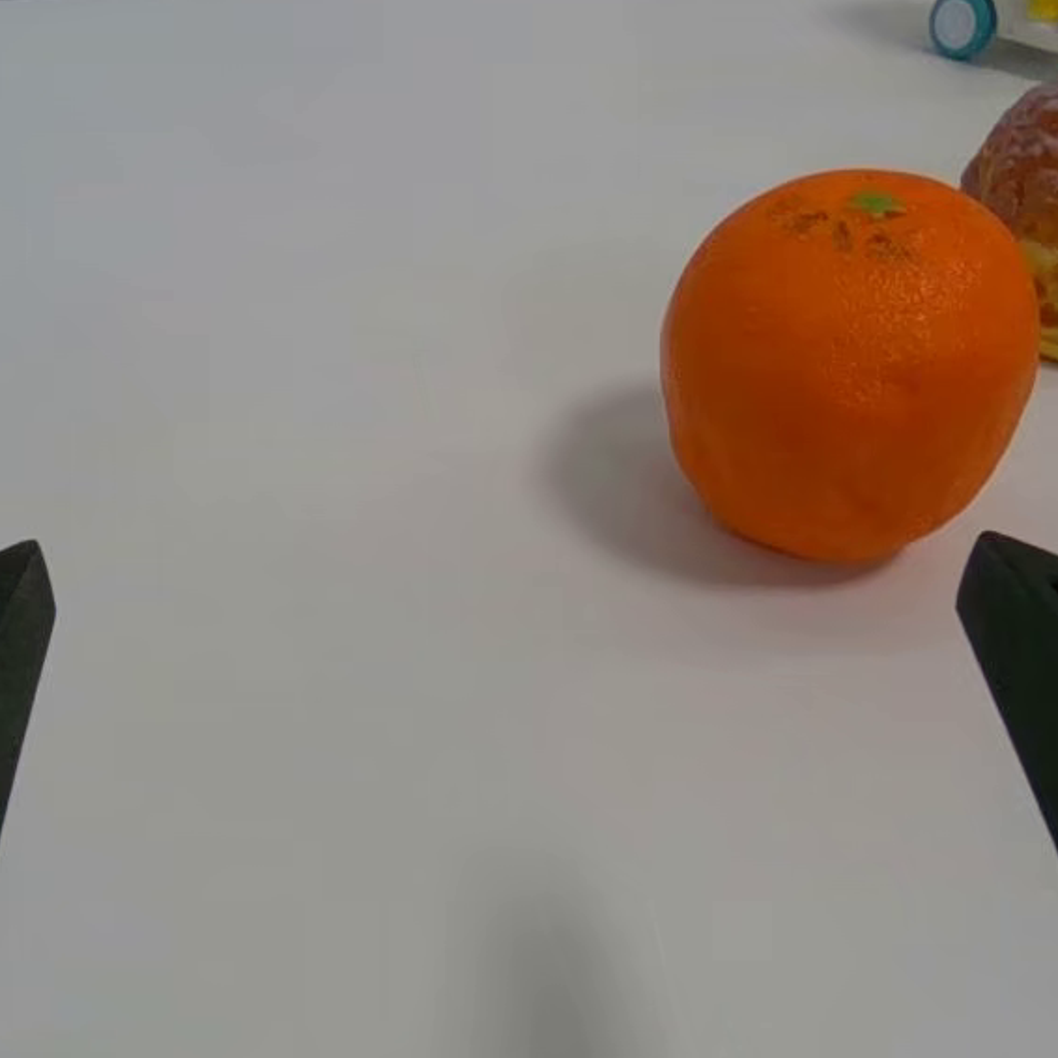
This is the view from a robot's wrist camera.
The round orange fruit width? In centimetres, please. 6.9cm
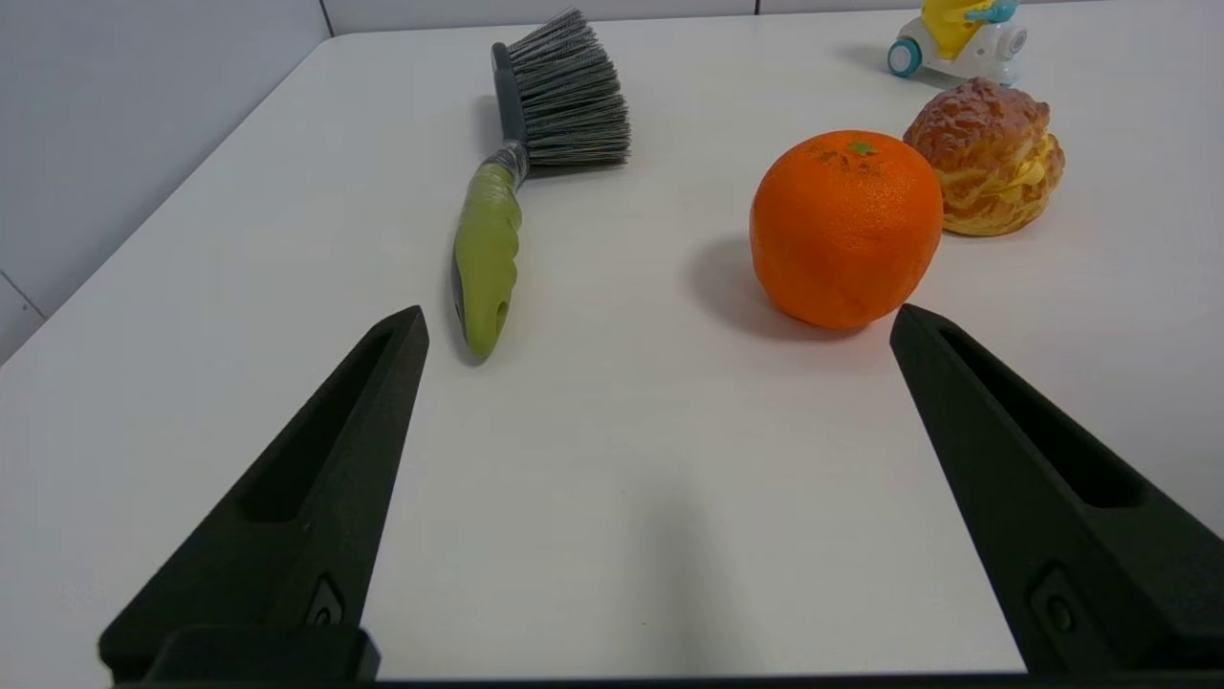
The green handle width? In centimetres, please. 2.6cm
